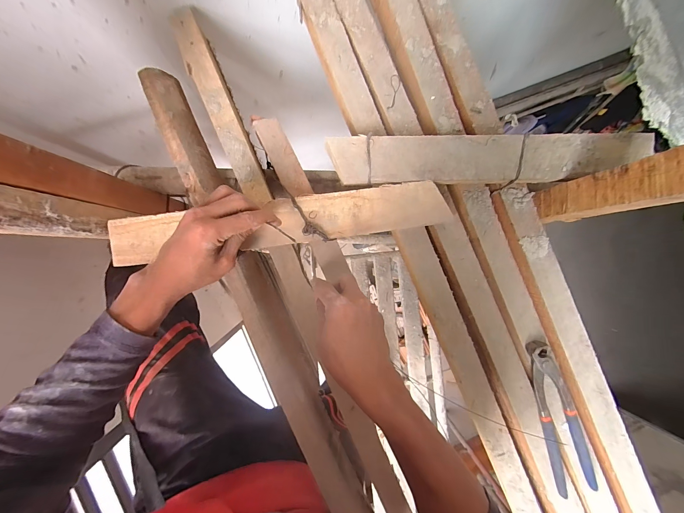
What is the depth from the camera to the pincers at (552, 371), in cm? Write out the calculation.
Edge pixels: (526, 344), (567, 498)
Actual size across the line of sight ≈ 22.0 cm
Size in pixels = √((567 - 526)² + (498 - 344)²) = 159 px
Focal length ≈ 290 px
Depth = focal length × actual size / size in pixels = 290 × 22.0 / 159 = 40.1 cm
